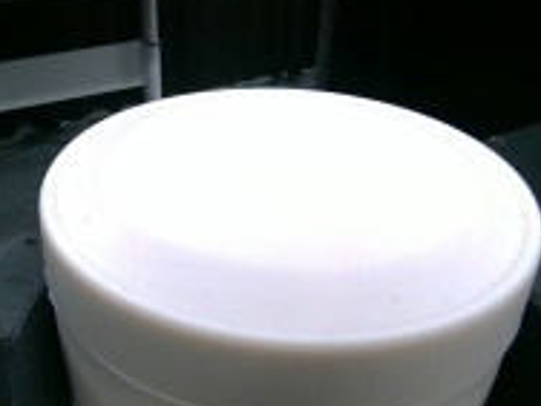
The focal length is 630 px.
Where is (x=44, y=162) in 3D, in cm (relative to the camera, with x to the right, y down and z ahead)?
(-70.7, -12.6, 190.1)

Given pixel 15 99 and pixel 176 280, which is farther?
pixel 15 99

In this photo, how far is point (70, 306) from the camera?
0.065m

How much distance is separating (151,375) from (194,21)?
2.237 metres

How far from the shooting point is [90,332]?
64mm

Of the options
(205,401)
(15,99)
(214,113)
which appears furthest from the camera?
(15,99)

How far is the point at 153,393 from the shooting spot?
0.062m

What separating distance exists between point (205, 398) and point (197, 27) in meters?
2.252

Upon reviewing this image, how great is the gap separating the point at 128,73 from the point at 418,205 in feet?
6.150

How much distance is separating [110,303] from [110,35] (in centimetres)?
188.7

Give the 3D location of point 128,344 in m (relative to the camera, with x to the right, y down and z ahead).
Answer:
(-0.014, 0.014, 0.061)

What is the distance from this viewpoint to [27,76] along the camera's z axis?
1.695m

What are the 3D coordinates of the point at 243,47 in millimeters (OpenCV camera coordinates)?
(-109, -578, 2368)

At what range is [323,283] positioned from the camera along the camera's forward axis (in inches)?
2.49

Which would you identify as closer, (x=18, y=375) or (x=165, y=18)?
(x=18, y=375)

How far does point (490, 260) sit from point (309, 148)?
0.028m

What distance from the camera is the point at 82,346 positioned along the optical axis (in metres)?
0.067

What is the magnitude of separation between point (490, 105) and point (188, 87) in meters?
1.233

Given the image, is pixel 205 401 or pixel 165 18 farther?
pixel 165 18

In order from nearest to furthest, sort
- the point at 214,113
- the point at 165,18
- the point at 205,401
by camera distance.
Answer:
the point at 205,401, the point at 214,113, the point at 165,18

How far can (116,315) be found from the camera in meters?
0.060

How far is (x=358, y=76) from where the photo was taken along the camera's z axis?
1372 millimetres

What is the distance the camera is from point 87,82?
5.913 ft
